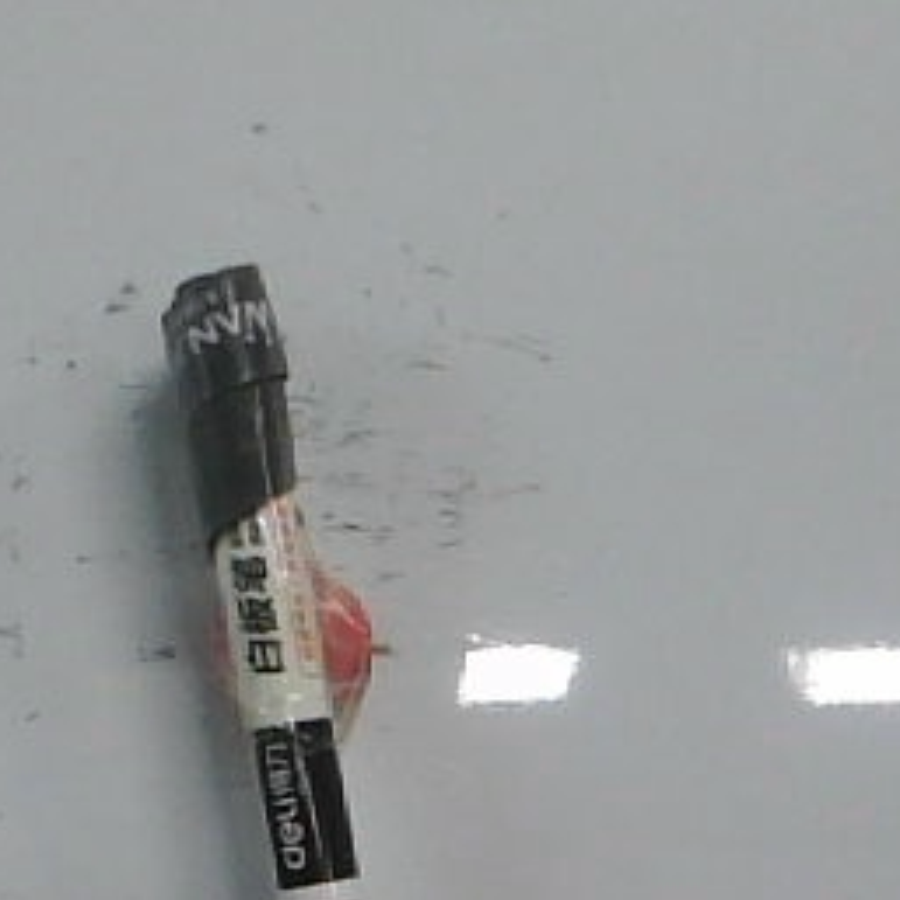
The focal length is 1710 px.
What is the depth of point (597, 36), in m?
0.326
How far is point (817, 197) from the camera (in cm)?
32.4
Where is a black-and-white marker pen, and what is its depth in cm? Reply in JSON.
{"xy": [225, 351], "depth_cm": 29.5}
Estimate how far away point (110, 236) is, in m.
0.325
